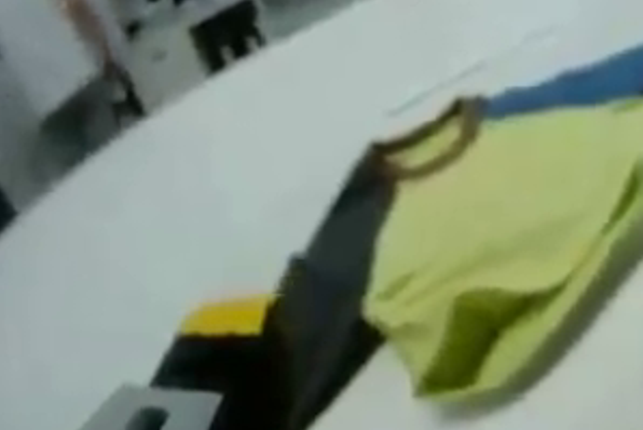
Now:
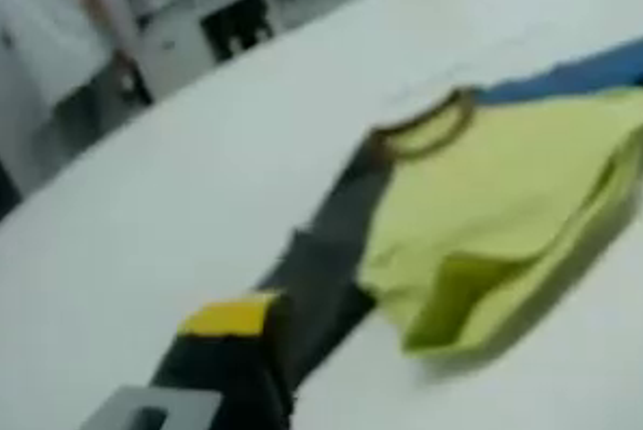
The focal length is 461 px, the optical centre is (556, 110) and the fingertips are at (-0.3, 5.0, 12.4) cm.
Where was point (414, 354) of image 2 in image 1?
[428, 397]
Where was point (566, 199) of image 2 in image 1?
[585, 222]
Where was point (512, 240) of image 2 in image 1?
[529, 271]
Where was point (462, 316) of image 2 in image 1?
[479, 356]
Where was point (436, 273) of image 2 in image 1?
[450, 310]
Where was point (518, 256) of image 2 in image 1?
[537, 288]
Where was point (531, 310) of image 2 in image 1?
[553, 346]
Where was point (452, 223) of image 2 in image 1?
[462, 250]
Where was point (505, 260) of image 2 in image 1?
[523, 294]
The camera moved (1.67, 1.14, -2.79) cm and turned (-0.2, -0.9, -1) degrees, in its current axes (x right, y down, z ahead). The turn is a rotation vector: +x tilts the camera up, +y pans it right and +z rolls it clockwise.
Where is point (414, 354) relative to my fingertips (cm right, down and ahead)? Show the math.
Match in image 1: (428, 397)
Lens distortion: too large to triangulate
Estimated depth ≈ 25.6 cm
Right of the camera ≈ -9.2 cm
Down from the camera ≈ 15.7 cm
Offset = (right, down, depth) - fingertips = (-9.2, 15.7, 25.6) - (-0.3, 5.0, 12.4) = (-8.9, 10.7, 13.2) cm
Is that point where the fingertips would close? no
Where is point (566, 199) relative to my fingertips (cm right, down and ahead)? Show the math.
Match in image 1: (585, 222)
Lens distortion: small
With the camera's turn undone = (585, 222) rotated by (0.2, 0.9, 1) degrees = (590, 221)
Parallax in x = 590 - 566 = 24 px
Pixels from centre = 590 - 556 = 34 px
Depth = (focal length * move right - pixels from centre * move ahead) / parallax = (461 * 1.67 - 34 * (-2.79)) / 24 = (769.87 - (-94.86)) / 24 = 864.73 / 24 = 36.0 cm
Right of the camera = (x - centre x) * depth / focal length = (566 - 556) * 36.0 / 461 = 0.8 cm
Down from the camera = (y - centre y) * depth / focal length = (199 - 110) * 36.0 / 461 = 7.0 cm
Offset = (right, down, depth) - fingertips = (0.8, 7.0, 36.0) - (-0.3, 5.0, 12.4) = (1.1, 2.0, 23.6) cm
Is that point where the fingertips would close? no
